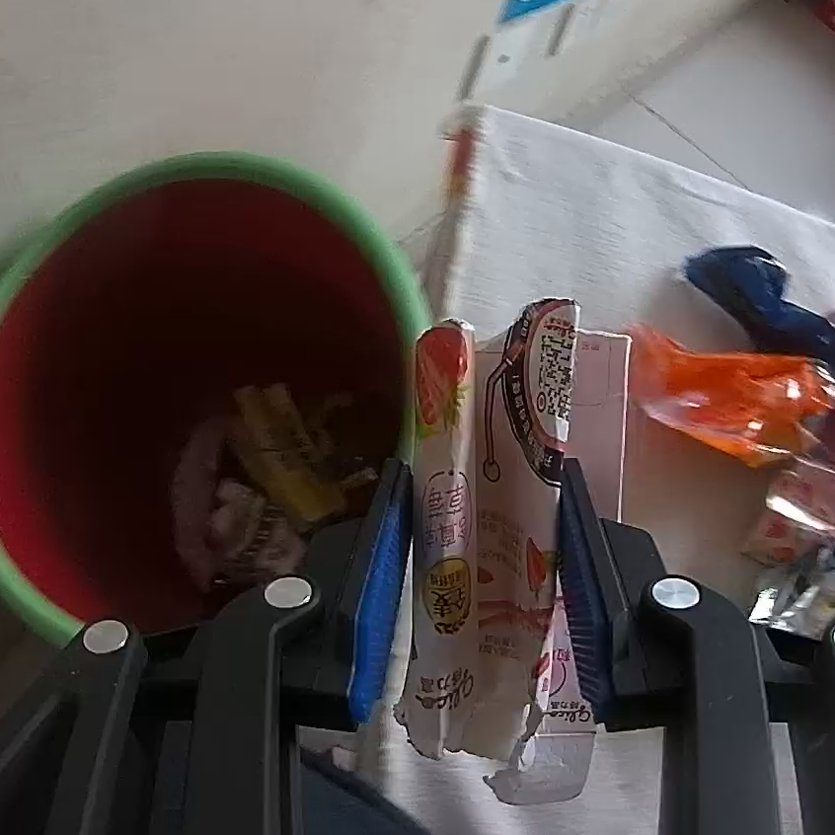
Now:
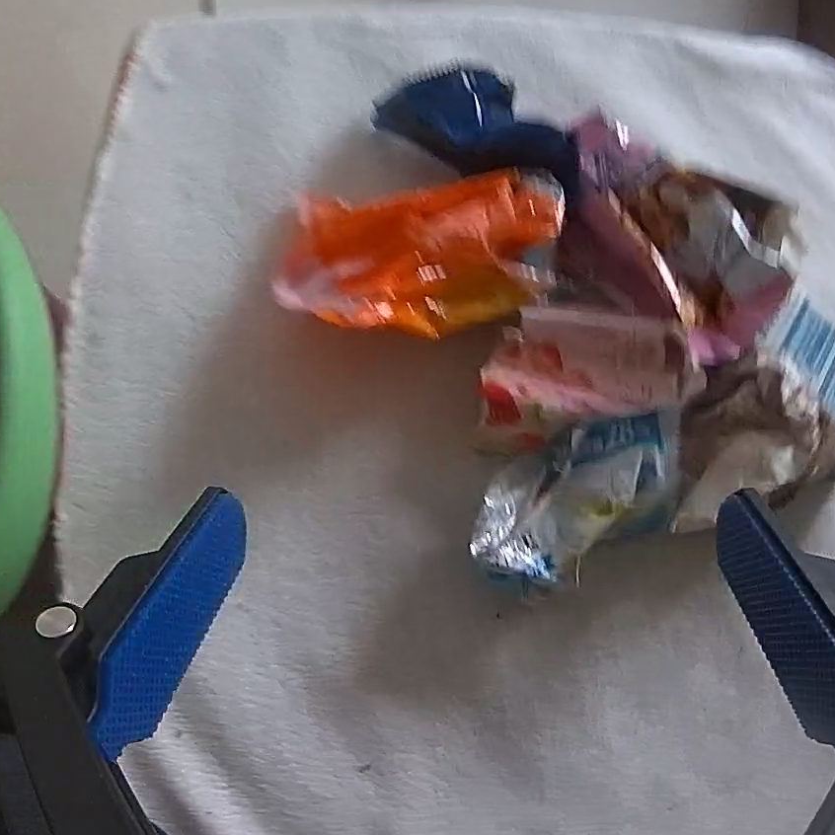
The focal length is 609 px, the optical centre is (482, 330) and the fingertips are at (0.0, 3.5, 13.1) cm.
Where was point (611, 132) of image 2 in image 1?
out of view
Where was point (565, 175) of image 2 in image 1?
[830, 363]
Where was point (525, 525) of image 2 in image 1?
[786, 610]
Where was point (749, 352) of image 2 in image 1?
out of view
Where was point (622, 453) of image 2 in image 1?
out of view
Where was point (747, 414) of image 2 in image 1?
out of view
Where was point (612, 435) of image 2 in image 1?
out of view
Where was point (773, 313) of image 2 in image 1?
out of view
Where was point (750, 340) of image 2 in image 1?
out of view
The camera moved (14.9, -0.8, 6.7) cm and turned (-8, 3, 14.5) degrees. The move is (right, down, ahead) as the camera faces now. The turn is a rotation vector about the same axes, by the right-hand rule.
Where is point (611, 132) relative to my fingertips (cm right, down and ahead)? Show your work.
In image 1: out of view, so can't triangulate
Depth by eye ≈ 27.9 cm
Right of the camera ≈ 6.3 cm
Down from the camera ≈ -9.6 cm
Offset = (right, down, depth) - fingertips = (6.3, -9.6, 27.9) - (0.0, 3.5, 13.1) = (6.3, -13.1, 14.8) cm
Is that point where the fingertips would close? no
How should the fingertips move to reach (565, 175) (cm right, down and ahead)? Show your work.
In image 1: (830, 363)
Lens distortion: too large to triangulate
Depth by eye ≈ 25.9 cm
Right of the camera ≈ 3.6 cm
Down from the camera ≈ -6.8 cm
Offset = (right, down, depth) - fingertips = (3.6, -6.8, 25.9) - (0.0, 3.5, 13.1) = (3.6, -10.3, 12.8) cm
Is that point where the fingertips would close? no
